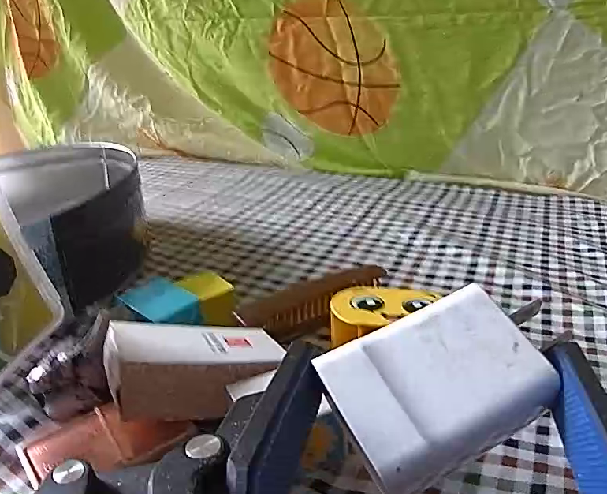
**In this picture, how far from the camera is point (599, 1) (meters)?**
The camera is 0.379 meters from point (599, 1).

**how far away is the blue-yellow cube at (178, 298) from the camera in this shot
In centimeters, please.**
Depth: 25.1 centimeters.

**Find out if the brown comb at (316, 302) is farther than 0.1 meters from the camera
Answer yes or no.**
yes

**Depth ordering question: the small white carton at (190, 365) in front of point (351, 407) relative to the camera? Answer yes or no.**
no

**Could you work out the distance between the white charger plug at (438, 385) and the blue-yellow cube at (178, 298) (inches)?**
Close to 7.1 inches.

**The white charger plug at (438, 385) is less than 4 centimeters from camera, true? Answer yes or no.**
no

